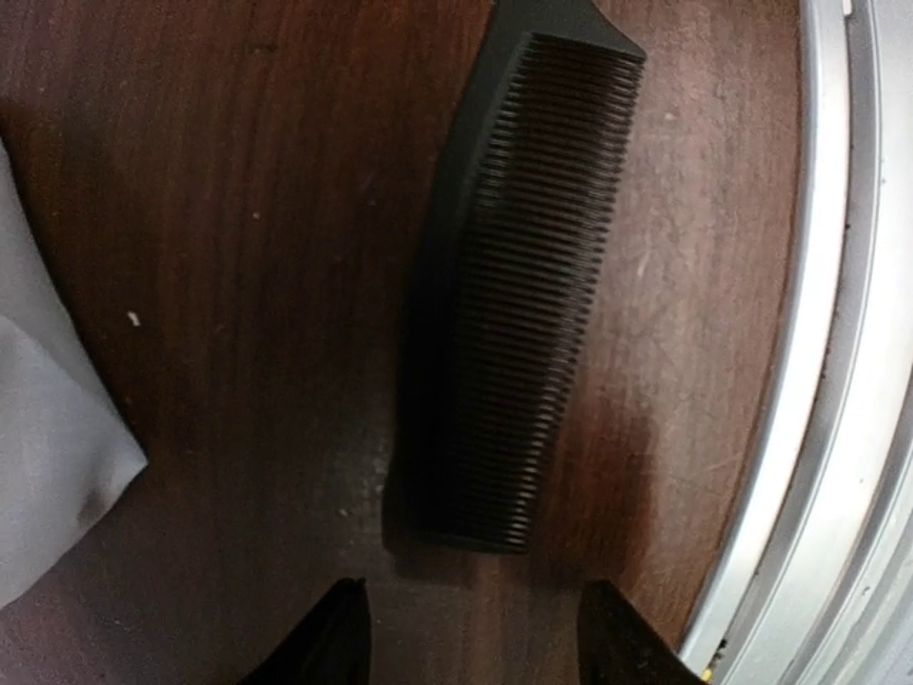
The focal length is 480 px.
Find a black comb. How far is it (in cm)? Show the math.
Pixel: (518, 220)
Opposite edges: (419, 250), (594, 289)
Size in the image = √((594 − 419)² + (289 − 250)²) = 179 px
Physical size ≈ 3.5 cm
Distance = focal length × physical size / size in the image = 480 × 3.5 / 179 = 9.4 cm
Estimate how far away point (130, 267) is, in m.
0.104
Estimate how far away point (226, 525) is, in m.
0.116
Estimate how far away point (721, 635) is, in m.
0.104
